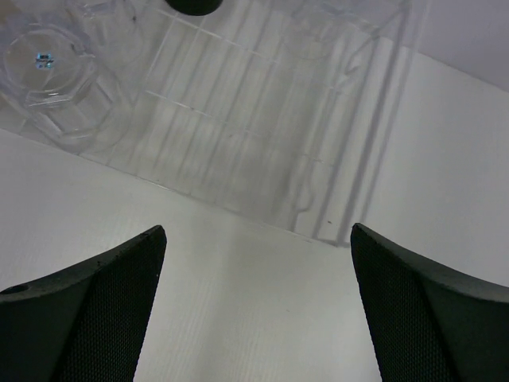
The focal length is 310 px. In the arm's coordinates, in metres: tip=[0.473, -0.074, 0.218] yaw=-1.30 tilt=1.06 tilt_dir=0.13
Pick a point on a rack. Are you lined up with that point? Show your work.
Rack: at (382, 119)
Where the gripper would land if lowered straight down: (213, 238)
Gap right in the image ≈ 0.218 m
Gap up in the image ≈ 0.154 m
Image right, in the arm's axes = (cos(yaw), sin(yaw)) = (cos(-1.30), sin(-1.30)) = (0.267, -0.964)
Image up, in the arm's axes = (-sin(yaw), cos(yaw)) = (0.964, 0.267)
Move = gap right × image right + gap up × image up = 0.218 × (0.267, -0.964) + 0.154 × (0.964, 0.267) = (0.207, -0.169) m
New position = tip + move = (0.473, -0.074) + (0.207, -0.169) = (0.680, -0.243) m
Distance to move = √(0.207² + (-0.169)²) = 0.267 m
Lined up (within 0.02 m)? 0.267 ≥ 0.02, so no
